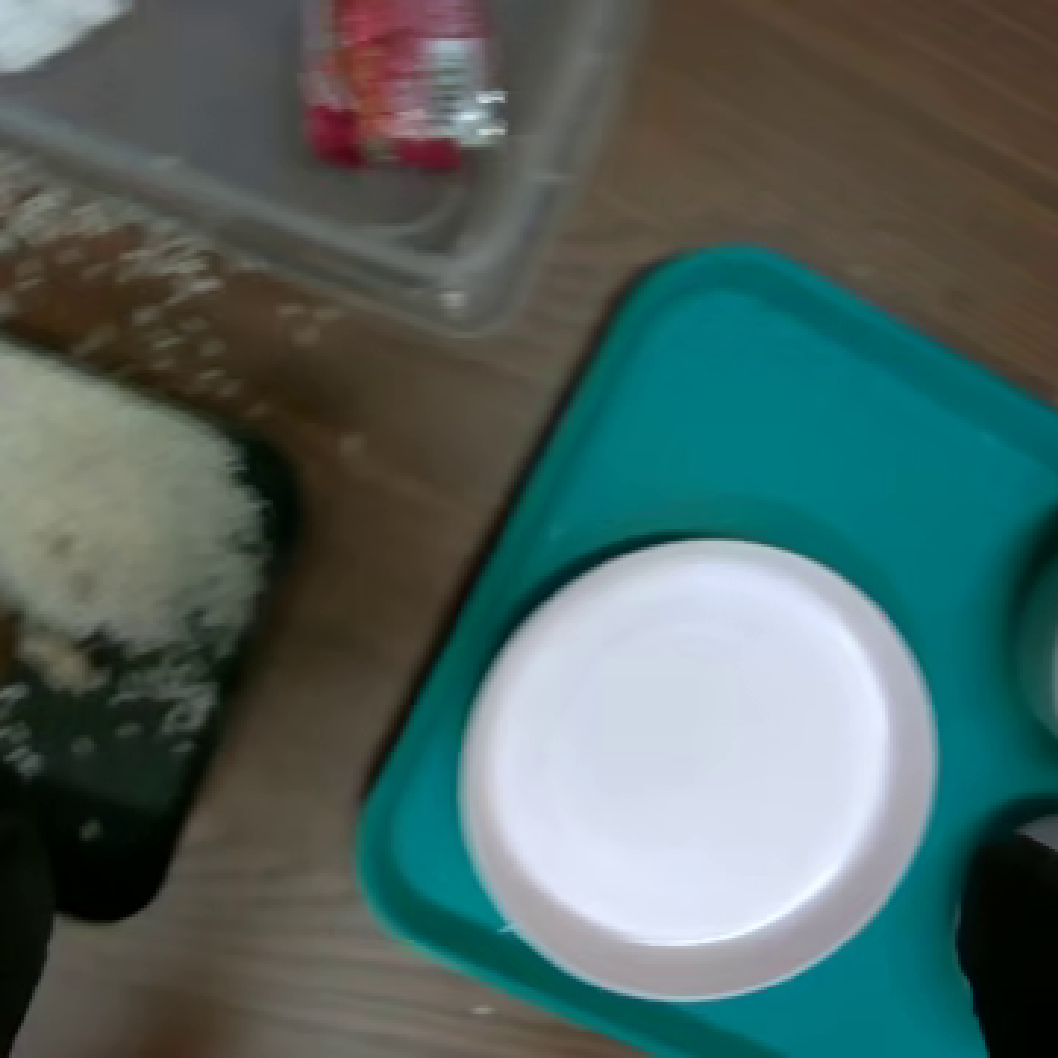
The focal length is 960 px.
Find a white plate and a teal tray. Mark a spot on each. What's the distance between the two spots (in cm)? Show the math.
White plate: pixel (700, 753), depth: about 38.7 cm
Teal tray: pixel (780, 424), depth: about 37.7 cm
Offset across the image: about 13.6 cm
Depth offset = 38.7 - 37.7 = 1.0 cm
Straight-line distance = sqrt(offset across the image^2 + depth offset^2) = sqrt(13.6^2 + 1.0^2) = 13.6 cm
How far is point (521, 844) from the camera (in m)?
0.383
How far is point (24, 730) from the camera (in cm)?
36.4
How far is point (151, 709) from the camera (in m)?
0.368
